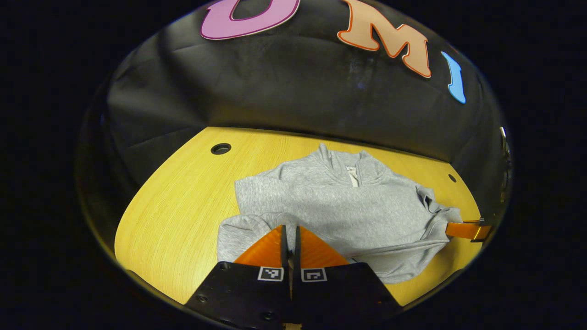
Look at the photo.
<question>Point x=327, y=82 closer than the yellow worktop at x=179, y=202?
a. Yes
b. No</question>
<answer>b.</answer>
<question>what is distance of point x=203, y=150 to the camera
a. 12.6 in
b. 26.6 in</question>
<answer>a.</answer>
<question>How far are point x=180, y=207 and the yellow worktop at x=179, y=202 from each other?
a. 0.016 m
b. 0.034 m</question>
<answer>a.</answer>
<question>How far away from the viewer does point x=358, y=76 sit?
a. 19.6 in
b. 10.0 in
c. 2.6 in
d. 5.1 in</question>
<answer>b.</answer>
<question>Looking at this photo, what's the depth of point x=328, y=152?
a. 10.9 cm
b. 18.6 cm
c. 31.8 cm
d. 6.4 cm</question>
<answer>c.</answer>
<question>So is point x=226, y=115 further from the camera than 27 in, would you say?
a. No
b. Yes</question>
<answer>a.</answer>
